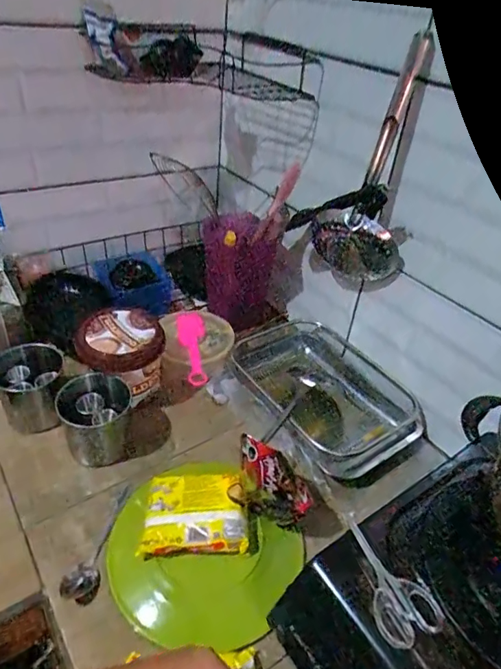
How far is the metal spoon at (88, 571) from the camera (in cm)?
61.1
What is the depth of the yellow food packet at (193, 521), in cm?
59.5
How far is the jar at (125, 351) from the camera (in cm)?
77.4
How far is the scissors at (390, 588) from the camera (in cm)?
48.4
